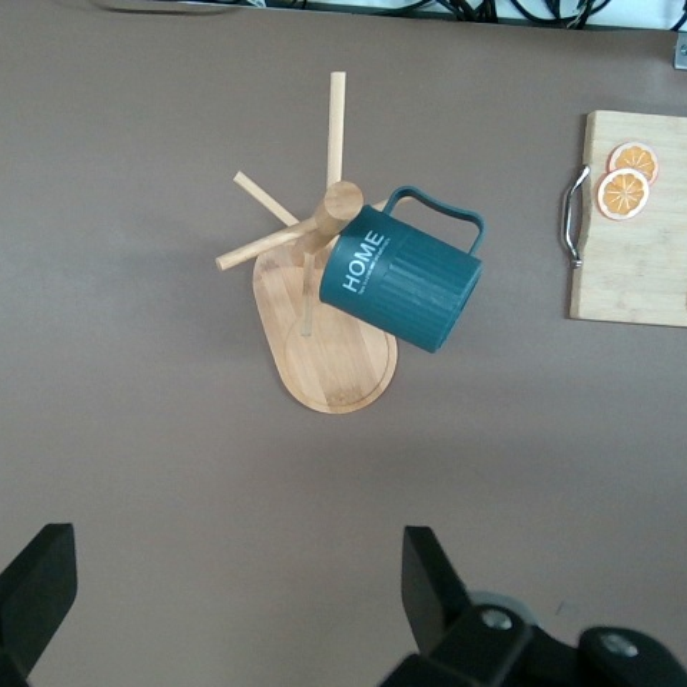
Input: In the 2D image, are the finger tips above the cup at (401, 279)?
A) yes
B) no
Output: B) no
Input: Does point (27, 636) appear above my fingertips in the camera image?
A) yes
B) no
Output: B) no
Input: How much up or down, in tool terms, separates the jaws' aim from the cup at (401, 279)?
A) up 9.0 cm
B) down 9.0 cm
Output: A) up 9.0 cm
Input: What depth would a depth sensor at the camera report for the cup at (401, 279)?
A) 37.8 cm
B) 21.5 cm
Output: A) 37.8 cm
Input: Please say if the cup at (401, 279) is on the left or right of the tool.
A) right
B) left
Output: A) right
